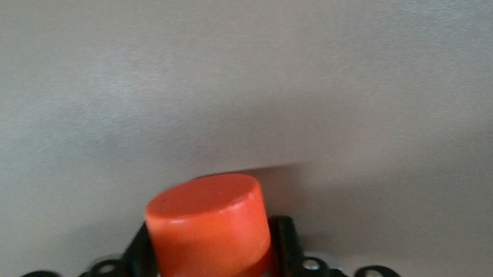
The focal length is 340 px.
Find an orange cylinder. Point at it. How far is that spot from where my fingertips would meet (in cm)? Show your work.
Where the fingertips would meet: at (218, 235), depth ≈ 16.4 cm
Orange cylinder: at (207, 221), depth ≈ 11.7 cm
Ahead = object depth − fingertip depth = 11.7 − 16.4 = -4.7 cm
Right of the fingertips ≈ -0.1 cm
Down from the fingertips ≈ -2.3 cm
Distance = √(ahead² + right² + down²) = √((-4.7)² + (-0.1)² + (-2.3)²) = 5.2 cm
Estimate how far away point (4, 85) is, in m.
0.172
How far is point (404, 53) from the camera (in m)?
0.132
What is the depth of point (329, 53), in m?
0.138
